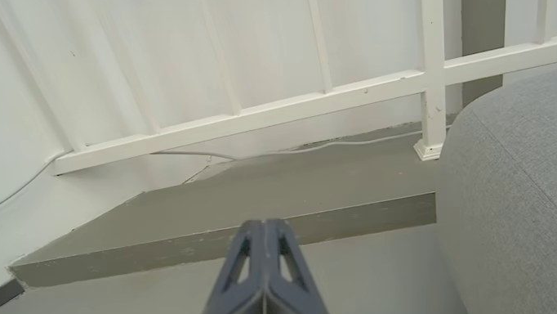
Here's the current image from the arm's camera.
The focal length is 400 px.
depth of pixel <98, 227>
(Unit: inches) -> 36.8 in
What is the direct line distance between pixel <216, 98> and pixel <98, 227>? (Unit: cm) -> 44.6 cm
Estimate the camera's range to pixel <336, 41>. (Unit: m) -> 1.010 m
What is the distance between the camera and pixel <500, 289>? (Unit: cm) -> 34.9 cm
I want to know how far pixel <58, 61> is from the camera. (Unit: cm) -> 87.2 cm
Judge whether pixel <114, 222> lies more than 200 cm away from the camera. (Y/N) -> N
